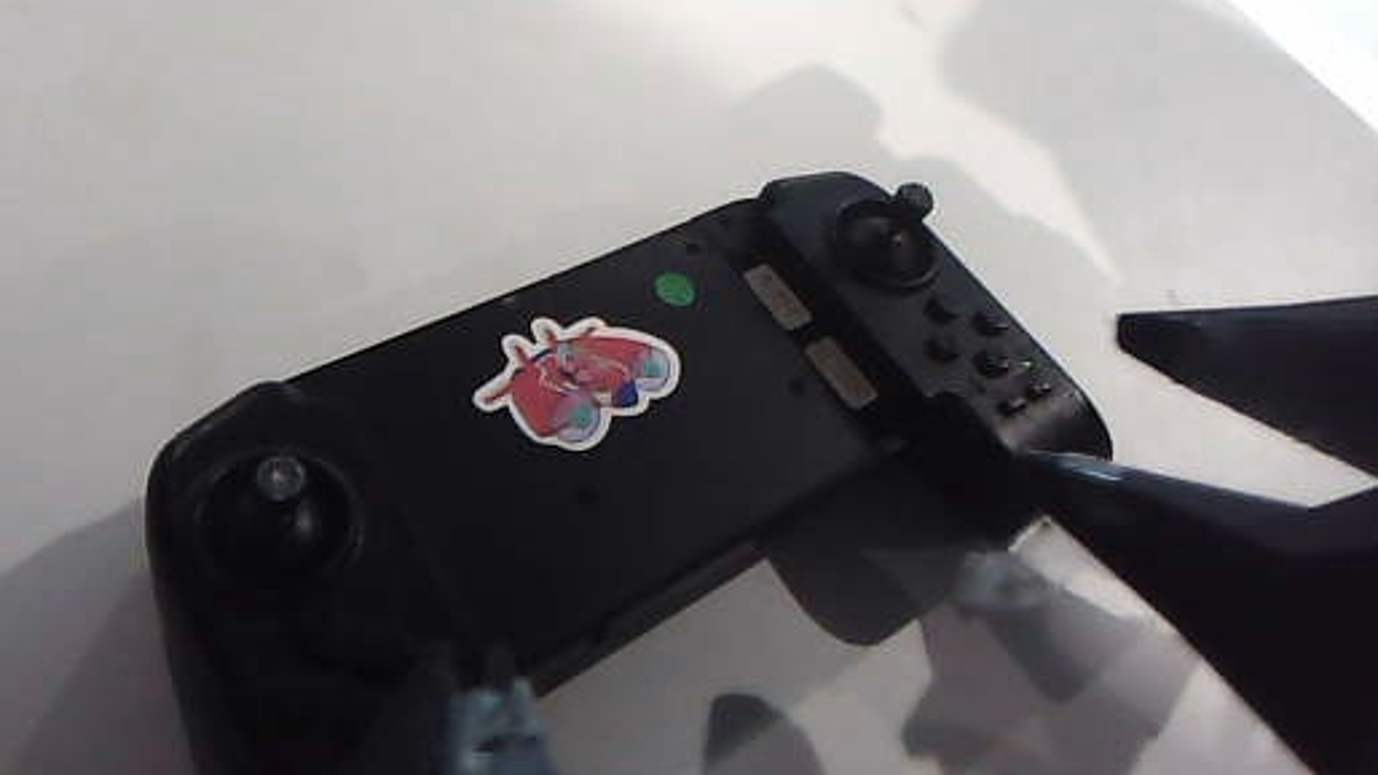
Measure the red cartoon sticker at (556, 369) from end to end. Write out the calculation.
True span ≈ 3.7 cm
Edges: (503, 343), (642, 412)
Span in the image = √((642 − 503)² + (412 − 343)²) = 155 px
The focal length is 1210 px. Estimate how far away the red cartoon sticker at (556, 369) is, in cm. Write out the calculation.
Depth = focal length × true span ÷ span in the image = 1210 × 3.7 ÷ 155 = 28.9 cm
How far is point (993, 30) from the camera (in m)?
0.478
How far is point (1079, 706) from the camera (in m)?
0.304
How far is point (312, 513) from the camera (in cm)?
24.3
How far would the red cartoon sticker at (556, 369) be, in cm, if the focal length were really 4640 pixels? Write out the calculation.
Depth = focal length × true span ÷ span in the image = 4640 × 3.7 ÷ 155 = 110.8 cm
